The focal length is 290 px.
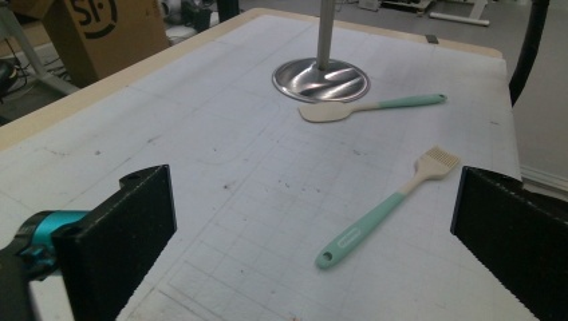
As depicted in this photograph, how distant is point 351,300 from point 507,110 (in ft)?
1.176

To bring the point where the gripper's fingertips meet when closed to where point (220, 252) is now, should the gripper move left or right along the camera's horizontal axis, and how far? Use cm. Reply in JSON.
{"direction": "left", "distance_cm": 6.0}

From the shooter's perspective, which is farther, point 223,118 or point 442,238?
point 223,118

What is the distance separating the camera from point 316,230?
0.247m

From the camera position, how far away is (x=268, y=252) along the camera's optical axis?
23.1 cm

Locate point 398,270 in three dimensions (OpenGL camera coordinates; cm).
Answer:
(8.7, -8.5, -22.1)

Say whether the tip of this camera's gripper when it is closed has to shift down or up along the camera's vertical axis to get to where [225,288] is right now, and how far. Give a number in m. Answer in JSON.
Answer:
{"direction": "down", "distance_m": 0.085}

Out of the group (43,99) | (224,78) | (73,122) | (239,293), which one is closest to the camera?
(239,293)

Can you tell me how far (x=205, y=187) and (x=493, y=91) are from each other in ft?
1.424

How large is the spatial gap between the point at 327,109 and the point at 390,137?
8.9 cm

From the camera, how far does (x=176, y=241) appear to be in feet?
0.774

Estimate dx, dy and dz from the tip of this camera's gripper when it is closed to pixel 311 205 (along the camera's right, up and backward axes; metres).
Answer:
(0.015, -0.034, -0.153)

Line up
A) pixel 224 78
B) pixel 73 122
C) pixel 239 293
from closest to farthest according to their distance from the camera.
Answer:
pixel 239 293 → pixel 73 122 → pixel 224 78

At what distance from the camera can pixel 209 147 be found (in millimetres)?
323

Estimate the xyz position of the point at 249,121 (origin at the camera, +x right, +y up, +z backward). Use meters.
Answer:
(-0.043, 0.049, -0.363)

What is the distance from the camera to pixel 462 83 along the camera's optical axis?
0.446m

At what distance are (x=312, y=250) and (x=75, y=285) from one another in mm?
193

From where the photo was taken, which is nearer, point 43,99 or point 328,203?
point 328,203

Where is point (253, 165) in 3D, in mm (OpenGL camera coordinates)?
(-32, -5, -304)

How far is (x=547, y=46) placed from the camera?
87.10 inches

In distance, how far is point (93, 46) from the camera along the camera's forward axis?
4.626 ft

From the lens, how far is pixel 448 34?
233.9cm

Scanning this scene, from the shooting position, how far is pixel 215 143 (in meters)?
0.328

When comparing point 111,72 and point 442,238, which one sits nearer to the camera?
point 442,238

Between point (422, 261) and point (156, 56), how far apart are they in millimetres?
503

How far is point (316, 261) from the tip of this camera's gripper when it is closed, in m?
0.132

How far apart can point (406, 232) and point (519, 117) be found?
1693mm
